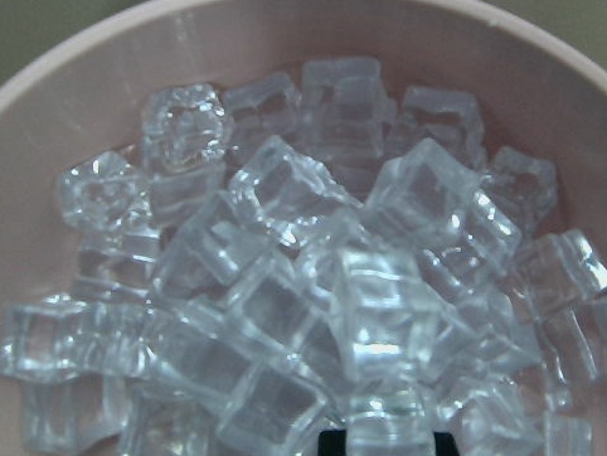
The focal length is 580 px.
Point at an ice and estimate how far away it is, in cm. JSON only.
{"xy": [67, 415], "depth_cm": 17.0}
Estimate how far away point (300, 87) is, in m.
0.170
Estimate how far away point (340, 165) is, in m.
0.169
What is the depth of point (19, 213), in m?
0.151
